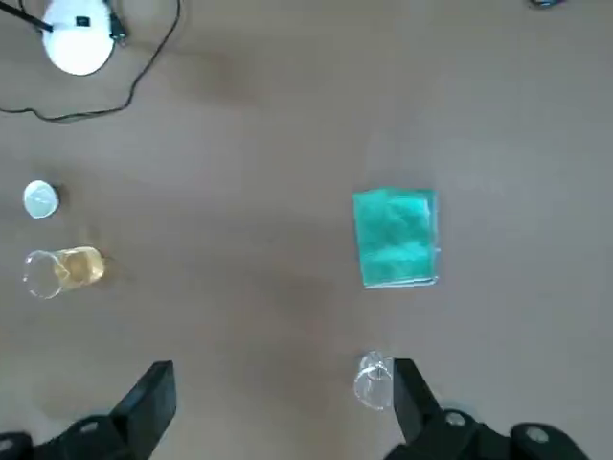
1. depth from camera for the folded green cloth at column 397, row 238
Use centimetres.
about 54.7 centimetres
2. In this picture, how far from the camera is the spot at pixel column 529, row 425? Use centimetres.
about 10.5 centimetres
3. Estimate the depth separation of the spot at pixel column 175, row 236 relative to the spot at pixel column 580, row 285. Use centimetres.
about 12.7 centimetres
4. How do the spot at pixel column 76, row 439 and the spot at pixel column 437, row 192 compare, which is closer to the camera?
the spot at pixel column 76, row 439
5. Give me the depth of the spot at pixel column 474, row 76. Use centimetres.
about 52.0 centimetres
